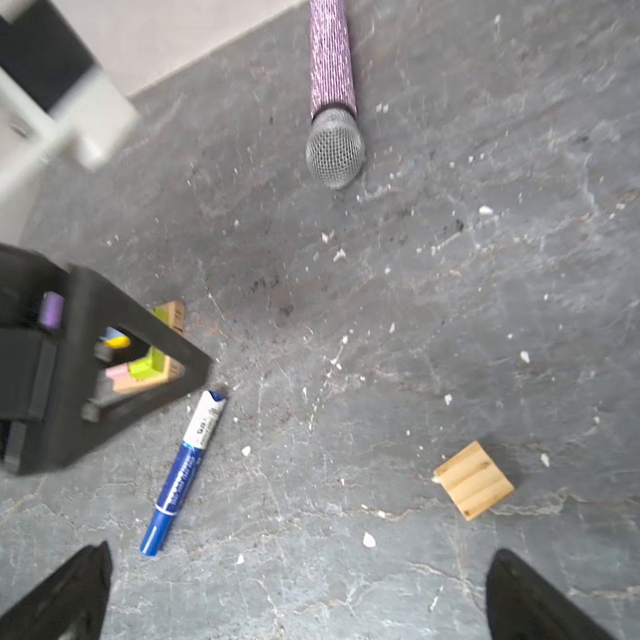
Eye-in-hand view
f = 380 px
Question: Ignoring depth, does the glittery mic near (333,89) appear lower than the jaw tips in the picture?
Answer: no

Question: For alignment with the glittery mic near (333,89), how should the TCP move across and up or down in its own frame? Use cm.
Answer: right: 3.4 cm, then up: 12.3 cm

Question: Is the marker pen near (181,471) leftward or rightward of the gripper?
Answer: left

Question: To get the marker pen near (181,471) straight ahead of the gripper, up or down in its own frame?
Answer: down

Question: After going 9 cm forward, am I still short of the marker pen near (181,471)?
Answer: yes

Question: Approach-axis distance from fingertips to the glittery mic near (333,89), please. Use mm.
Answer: 327 mm

